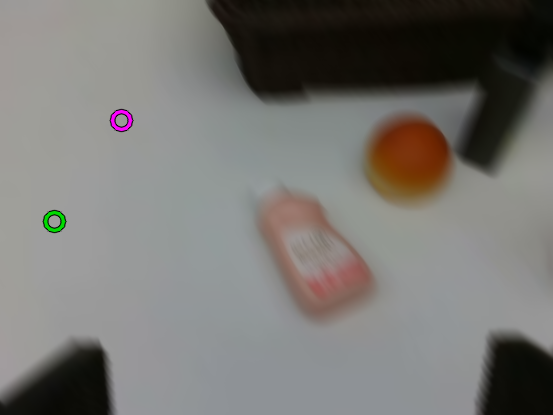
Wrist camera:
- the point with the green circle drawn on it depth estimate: 46 cm.
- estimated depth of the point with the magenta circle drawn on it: 53 cm.
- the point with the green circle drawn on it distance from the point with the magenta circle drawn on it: 12 cm.
